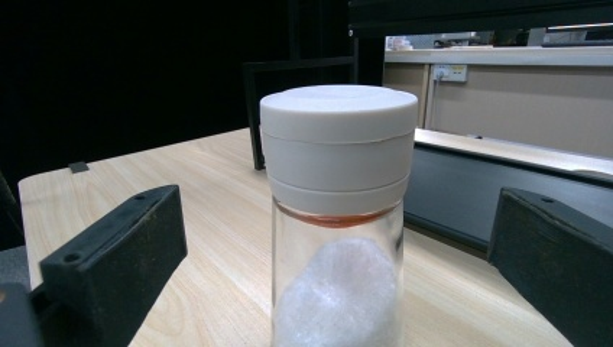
<question>the spot at (x=483, y=172) vs the spot at (x=492, y=71), which is further away
Reply in plain English.</question>
<answer>It's the spot at (x=492, y=71).</answer>
<question>What's the z-distance of the spot at (x=136, y=265) from the camera? Reply in plain English.</question>
<answer>Maybe 7.0 centimeters.</answer>
<question>What's the depth of the spot at (x=386, y=271) in this frame? Reply in plain English.</question>
<answer>I'd say 11.8 centimeters.</answer>
<question>how far away is the spot at (x=369, y=112) from the camera in this shot
Reply in plain English.</question>
<answer>I'd estimate 9.3 centimeters.</answer>
<question>What depth does the camera see the spot at (x=109, y=266) at? Reply in plain English.</question>
<answer>About 6.1 centimeters.</answer>
<question>Can you measure the spot at (x=136, y=265) to the spot at (x=109, y=266)? Reply in plain English.</question>
<answer>roughly 1.0 centimeters</answer>
<question>What depth does the camera see the spot at (x=278, y=119) at? Reply in plain English.</question>
<answer>Somewhere near 10.0 centimeters.</answer>
<question>Length of the straight line joining the spot at (x=483, y=172) and the spot at (x=492, y=71)? Reply in plain English.</question>
<answer>Best guess: 138.3 centimeters.</answer>
